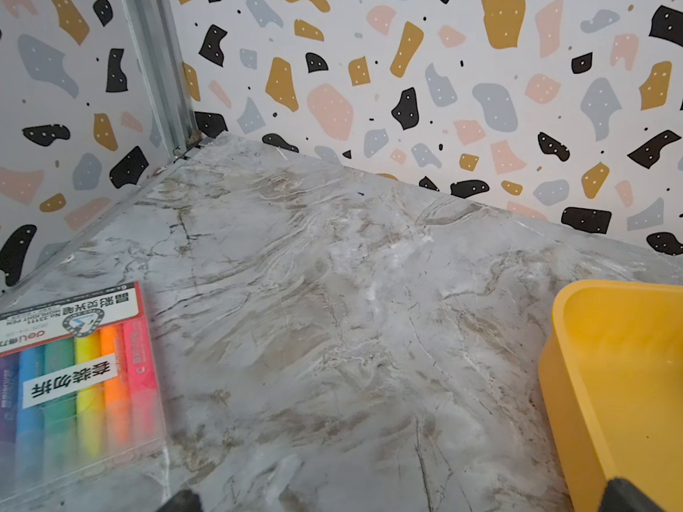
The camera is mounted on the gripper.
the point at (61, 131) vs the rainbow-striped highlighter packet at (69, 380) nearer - The rainbow-striped highlighter packet at (69, 380).
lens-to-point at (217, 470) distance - 24.5 centimeters.
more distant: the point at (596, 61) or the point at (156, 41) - The point at (156, 41).
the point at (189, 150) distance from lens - 54.7 centimeters.
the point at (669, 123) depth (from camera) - 35.7 centimeters.
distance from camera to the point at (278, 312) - 33.1 centimeters.
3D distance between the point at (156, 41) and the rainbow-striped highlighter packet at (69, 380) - 35.5 centimeters.
